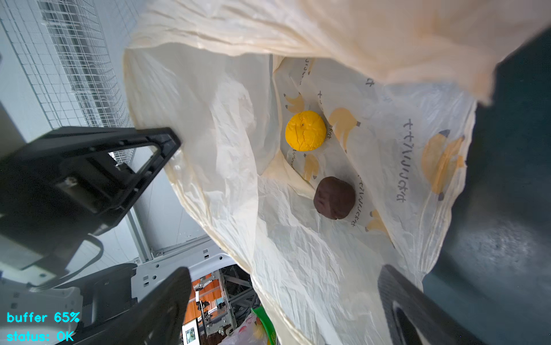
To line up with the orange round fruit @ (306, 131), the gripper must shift right.
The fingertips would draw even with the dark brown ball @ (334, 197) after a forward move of seven inches.
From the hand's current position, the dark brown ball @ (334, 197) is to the right.
